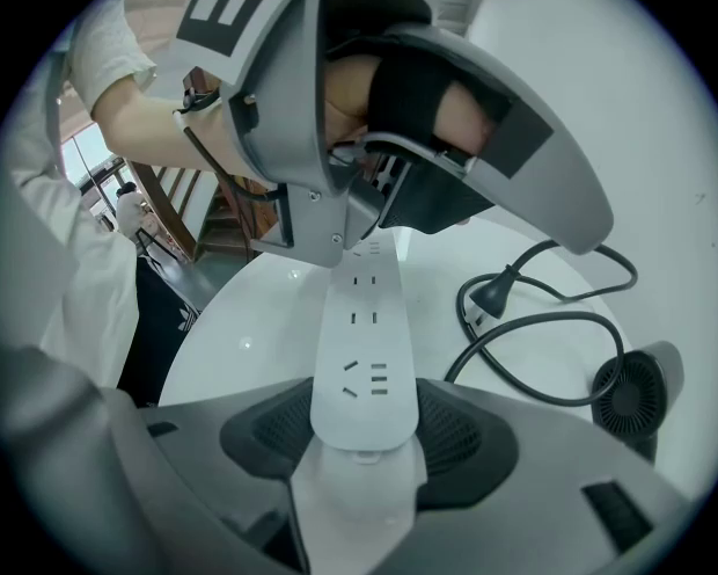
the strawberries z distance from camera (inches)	not in frame
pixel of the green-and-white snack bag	not in frame
3D distance between the point at column 224, row 293 and the white power strip located at column 361, row 329 (inches)	6.6
